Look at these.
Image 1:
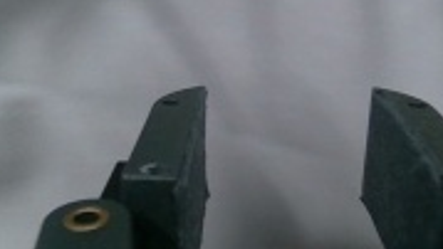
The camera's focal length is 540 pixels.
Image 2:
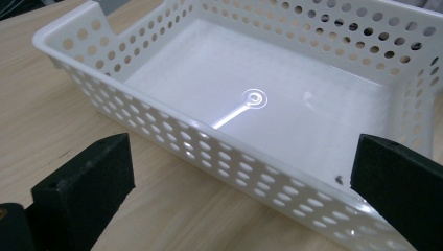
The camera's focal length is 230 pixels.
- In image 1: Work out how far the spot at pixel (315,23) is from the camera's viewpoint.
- 19 cm
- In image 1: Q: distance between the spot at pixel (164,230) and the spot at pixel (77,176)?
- 10 cm
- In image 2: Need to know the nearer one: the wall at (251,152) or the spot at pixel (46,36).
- the wall at (251,152)
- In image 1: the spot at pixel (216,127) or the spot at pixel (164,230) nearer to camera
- the spot at pixel (164,230)
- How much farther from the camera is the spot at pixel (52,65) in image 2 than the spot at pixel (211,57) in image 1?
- 8 cm
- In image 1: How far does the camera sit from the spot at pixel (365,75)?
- 18 cm
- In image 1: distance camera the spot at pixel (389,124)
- 9 cm
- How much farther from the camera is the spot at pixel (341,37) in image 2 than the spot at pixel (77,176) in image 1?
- 9 cm
